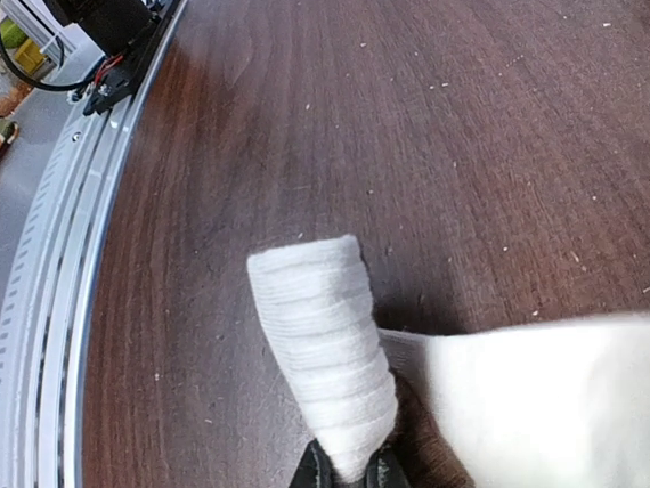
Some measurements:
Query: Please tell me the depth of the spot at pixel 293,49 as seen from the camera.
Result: around 7.9 in
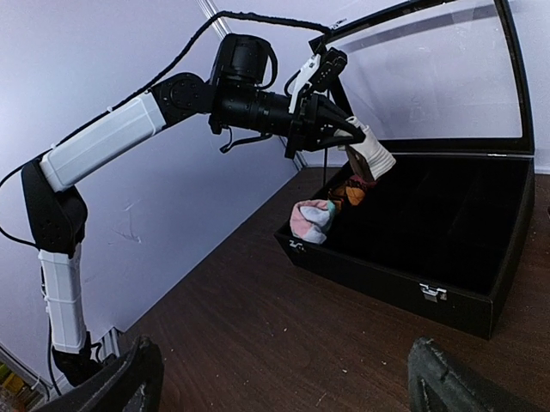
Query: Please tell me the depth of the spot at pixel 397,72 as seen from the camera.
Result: around 16.8 in
